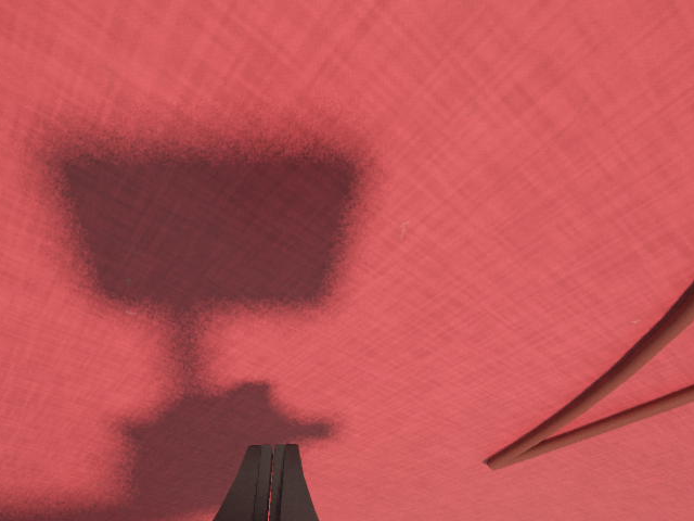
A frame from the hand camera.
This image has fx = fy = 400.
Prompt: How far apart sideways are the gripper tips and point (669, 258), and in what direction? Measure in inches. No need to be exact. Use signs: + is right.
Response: 4

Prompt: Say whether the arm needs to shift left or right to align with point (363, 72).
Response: right

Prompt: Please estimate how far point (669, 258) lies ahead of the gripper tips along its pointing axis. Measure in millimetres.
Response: 26

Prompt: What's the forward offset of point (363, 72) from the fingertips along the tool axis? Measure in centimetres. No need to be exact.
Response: 2

